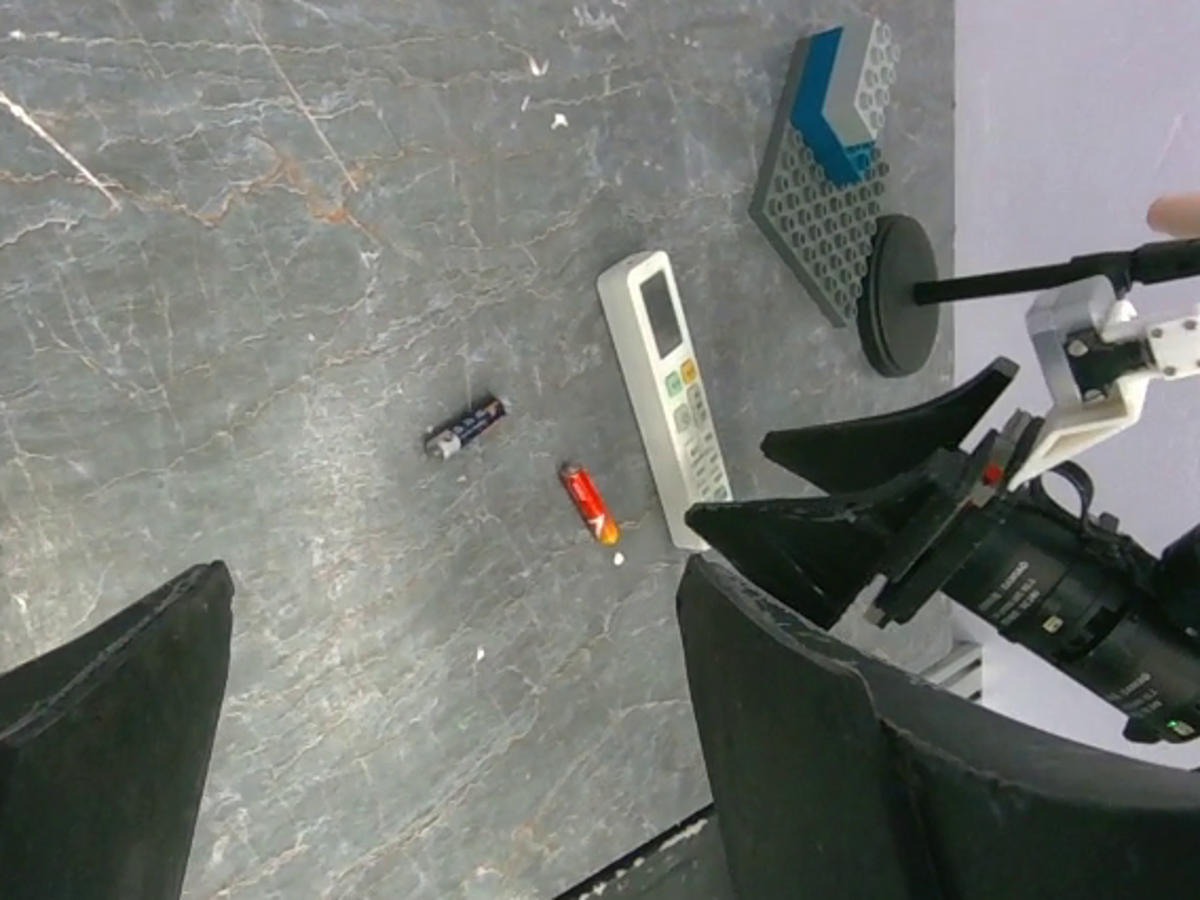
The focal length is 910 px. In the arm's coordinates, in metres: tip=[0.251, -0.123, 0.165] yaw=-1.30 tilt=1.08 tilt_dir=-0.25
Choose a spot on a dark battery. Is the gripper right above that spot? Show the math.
Dark battery: pixel (457, 434)
Going straight down, the gripper lands at: (93, 528)
Offset right in the image ≈ 0.138 m
Offset up in the image ≈ 0.029 m
Image right, in the arm's axes = (cos(yaw), sin(yaw)) = (cos(-1.30), sin(-1.30)) = (0.267, -0.964)
Image up, in the arm's axes = (-sin(yaw), cos(yaw)) = (0.964, 0.267)
Move = offset right × image right + offset up × image up = 0.138 × (0.267, -0.964) + 0.029 × (0.964, 0.267) = (0.065, -0.125) m
Target = tip + move = (0.251, -0.123) + (0.065, -0.125) = (0.316, -0.248) m
Distance to move = √(0.065² + (-0.125)²) = 0.141 m
Lined up (within 0.02 m)? 0.141 ≥ 0.02, so no
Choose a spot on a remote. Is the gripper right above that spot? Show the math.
Remote: pixel (636, 290)
Going straight down, the gripper lands at: (93, 528)
Offset right in the image ≈ 0.238 m
Offset up in the image ≈ 0.095 m
Image right, in the arm's axes = (cos(yaw), sin(yaw)) = (cos(-1.30), sin(-1.30)) = (0.267, -0.964)
Image up, in the arm's axes = (-sin(yaw), cos(yaw)) = (0.964, 0.267)
Move = offset right × image right + offset up × image up = 0.238 × (0.267, -0.964) + 0.095 × (0.964, 0.267) = (0.155, -0.204) m
Target = tip + move = (0.251, -0.123) + (0.155, -0.204) = (0.406, -0.327) m
Distance to move = √(0.155² + (-0.204)²) = 0.256 m
Lined up (within 0.02 m)? 0.256 ≥ 0.02, so no
